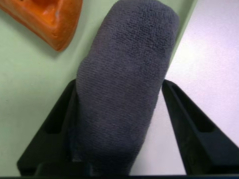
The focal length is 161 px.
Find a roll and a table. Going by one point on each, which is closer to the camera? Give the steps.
Roll: pixel (121, 87), depth ≈ 10.1 cm
Table: pixel (223, 61), depth ≈ 13.2 cm
Compare the depths: 10.1 < 13.2
Answer: roll
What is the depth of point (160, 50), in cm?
10.3
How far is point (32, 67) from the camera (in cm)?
13.2
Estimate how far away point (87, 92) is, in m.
0.104
